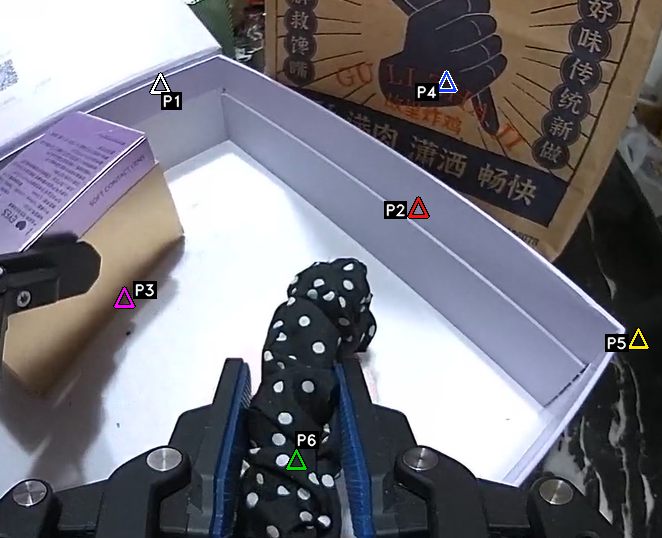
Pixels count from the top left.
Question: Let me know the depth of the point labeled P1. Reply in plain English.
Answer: Relative to the camera, the point labeled P1 sits at a depth of 19.8 centimeters.

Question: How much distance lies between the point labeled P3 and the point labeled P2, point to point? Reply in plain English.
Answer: The distance of the point labeled P3 from the point labeled P2 is about 12.4 centimeters.

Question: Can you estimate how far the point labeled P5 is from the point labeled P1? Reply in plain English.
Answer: The point labeled P5 lies at a distance from the point labeled P1 of about 26.0 centimeters.

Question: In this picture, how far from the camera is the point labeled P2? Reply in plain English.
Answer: The point labeled P2 appears at a camera distance of 15.9 centimeters.

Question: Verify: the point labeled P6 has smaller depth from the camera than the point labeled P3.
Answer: Yes.

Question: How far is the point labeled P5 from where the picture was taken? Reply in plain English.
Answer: In camera coordinates, the point labeled P5 has a depth of 17.4 centimeters.

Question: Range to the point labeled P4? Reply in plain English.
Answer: The point labeled P4 appears at a camera distance of 15.9 centimeters.

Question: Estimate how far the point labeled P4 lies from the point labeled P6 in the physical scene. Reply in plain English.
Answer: The real-world distance between the point labeled P6 and the point labeled P4 is approximately 14.1 centimeters.

